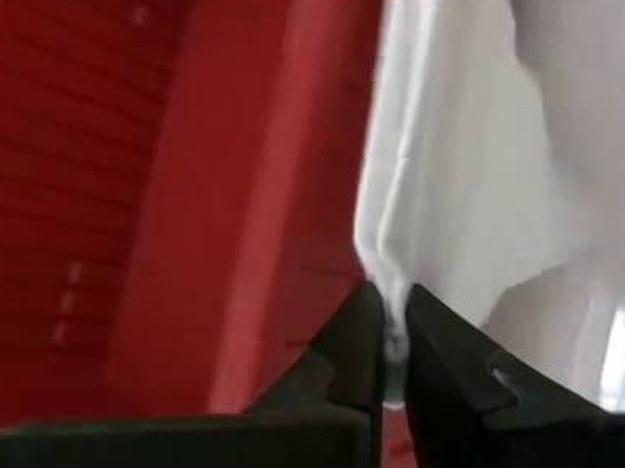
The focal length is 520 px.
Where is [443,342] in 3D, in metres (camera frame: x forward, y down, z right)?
(0.077, 0.016, 0.020)

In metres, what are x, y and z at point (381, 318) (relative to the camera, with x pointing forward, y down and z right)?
(0.089, 0.014, 0.012)

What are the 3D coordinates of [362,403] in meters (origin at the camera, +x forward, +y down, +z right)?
(0.061, 0.020, 0.006)

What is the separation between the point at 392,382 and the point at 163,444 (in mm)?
63

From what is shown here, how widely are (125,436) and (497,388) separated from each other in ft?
0.146

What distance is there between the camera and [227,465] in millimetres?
36

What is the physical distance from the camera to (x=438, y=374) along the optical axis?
7.1cm

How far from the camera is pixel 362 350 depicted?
7.5 cm

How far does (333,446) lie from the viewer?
3.5cm

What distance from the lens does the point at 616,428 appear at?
0.111ft

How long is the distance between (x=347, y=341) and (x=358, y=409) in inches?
0.74

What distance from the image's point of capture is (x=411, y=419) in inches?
3.51

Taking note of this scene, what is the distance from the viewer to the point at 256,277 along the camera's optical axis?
6.71 inches

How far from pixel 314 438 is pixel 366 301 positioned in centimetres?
6.1

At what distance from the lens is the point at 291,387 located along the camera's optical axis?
65 millimetres

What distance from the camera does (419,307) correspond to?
91 mm

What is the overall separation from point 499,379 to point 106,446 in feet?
0.156
